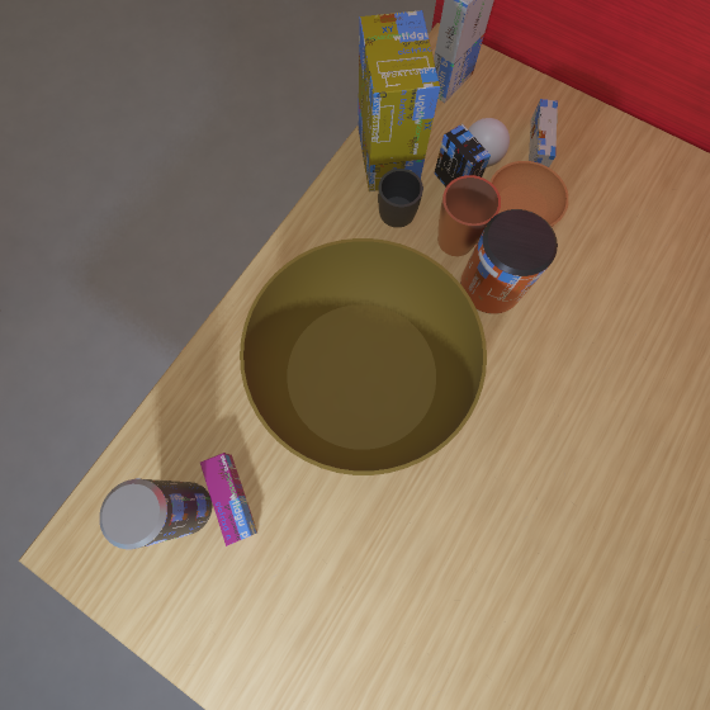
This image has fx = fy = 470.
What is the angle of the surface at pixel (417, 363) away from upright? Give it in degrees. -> 90
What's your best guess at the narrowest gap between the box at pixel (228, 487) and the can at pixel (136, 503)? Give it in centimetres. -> 0.7
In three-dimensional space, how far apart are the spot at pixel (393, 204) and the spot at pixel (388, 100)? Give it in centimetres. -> 11.0
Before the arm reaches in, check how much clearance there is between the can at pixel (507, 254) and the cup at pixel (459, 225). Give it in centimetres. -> 0.5
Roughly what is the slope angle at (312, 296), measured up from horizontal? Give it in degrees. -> 68
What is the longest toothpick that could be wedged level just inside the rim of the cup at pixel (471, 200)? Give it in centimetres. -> 5.7
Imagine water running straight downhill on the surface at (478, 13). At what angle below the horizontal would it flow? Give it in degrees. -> 90
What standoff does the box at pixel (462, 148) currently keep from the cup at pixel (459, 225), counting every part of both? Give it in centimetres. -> 2.2
